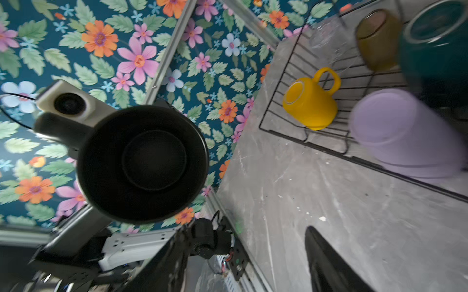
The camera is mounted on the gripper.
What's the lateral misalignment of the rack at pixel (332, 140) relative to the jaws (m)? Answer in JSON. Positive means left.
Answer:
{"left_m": -0.204}
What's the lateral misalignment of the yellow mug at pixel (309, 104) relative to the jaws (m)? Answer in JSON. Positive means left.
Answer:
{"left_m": -0.133}
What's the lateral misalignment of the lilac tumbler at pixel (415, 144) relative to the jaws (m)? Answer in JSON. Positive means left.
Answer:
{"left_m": -0.169}
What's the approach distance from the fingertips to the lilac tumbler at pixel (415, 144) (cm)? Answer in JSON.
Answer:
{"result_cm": 7.9}
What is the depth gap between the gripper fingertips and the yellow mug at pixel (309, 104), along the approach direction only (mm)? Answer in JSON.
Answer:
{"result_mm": 262}
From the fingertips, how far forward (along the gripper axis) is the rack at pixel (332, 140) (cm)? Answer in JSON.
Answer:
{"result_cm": 27.4}
